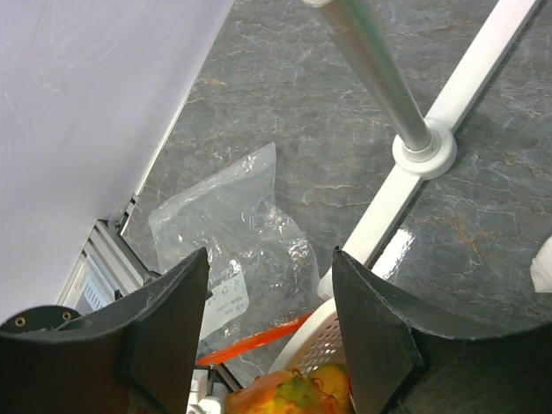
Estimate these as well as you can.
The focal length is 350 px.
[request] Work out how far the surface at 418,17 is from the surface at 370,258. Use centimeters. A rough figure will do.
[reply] 28 centimetres
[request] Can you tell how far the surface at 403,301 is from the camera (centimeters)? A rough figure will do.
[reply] 9 centimetres
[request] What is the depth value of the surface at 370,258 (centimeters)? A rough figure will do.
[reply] 36 centimetres
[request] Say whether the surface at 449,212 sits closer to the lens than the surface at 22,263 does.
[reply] yes
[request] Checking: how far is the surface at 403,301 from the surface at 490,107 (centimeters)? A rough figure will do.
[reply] 33 centimetres
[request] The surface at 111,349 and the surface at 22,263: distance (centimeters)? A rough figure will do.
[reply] 71 centimetres
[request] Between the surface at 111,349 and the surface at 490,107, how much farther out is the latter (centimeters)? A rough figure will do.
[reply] 27 centimetres
